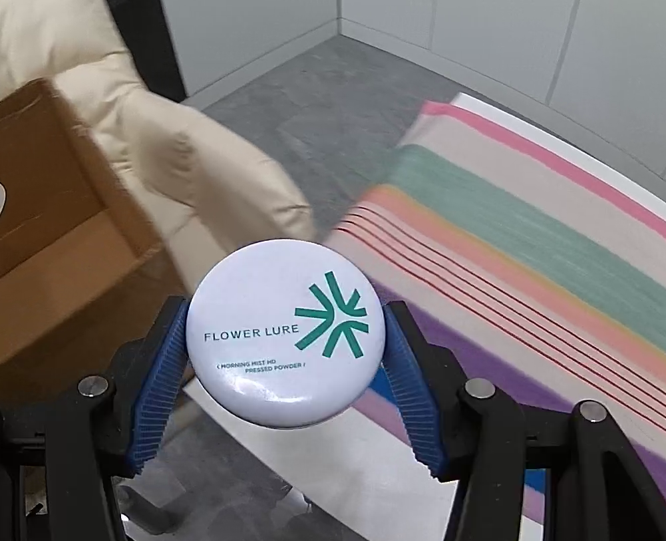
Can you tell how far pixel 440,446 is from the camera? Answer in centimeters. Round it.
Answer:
7
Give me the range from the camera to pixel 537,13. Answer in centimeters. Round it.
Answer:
92
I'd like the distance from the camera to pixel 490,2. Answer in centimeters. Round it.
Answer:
100
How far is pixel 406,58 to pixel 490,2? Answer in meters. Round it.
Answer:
0.44
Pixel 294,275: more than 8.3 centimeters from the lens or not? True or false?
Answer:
True.
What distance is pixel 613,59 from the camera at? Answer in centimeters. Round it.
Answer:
86
